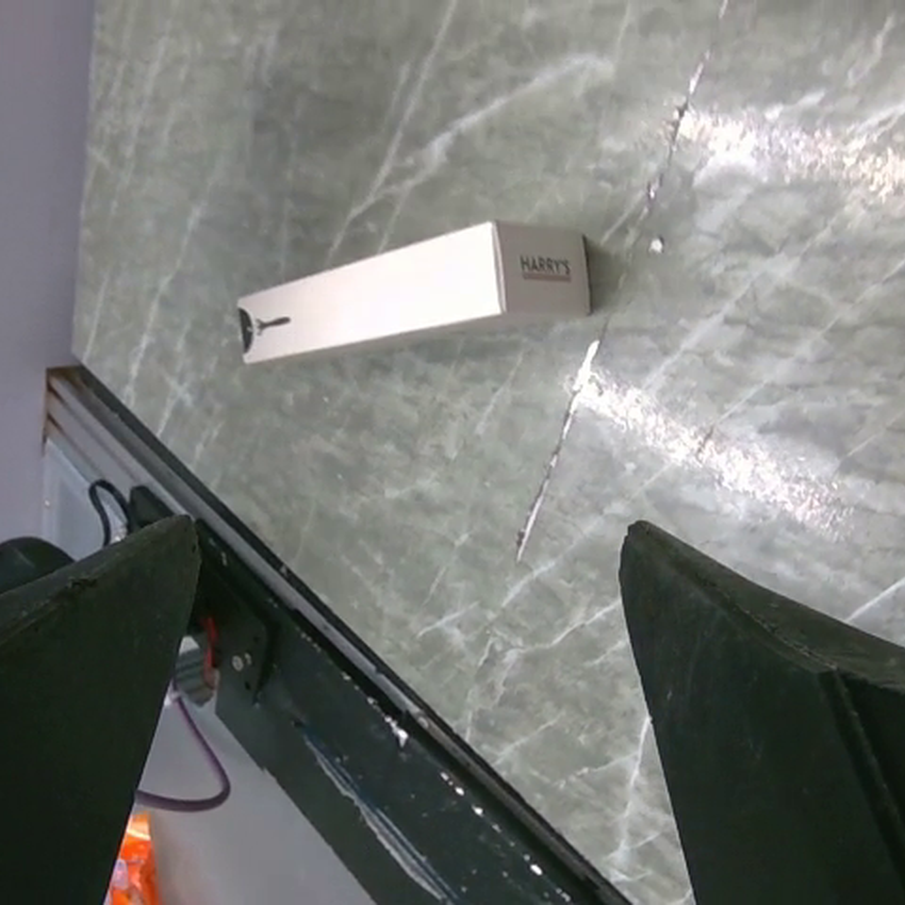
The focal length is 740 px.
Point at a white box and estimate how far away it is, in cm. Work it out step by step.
Location: (487, 274)
Opposite edges: (406, 247), (418, 335)
Size in the image = sqrt((418 - 406)^2 + (335 - 247)^2) = 89 px
True size: about 3.3 cm
Distance from the camera = focal length * true size / size in the image = 740 * 3.3 / 89 = 27.4 cm
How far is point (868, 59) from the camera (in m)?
0.220
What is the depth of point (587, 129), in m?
0.287
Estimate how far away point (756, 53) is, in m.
0.241
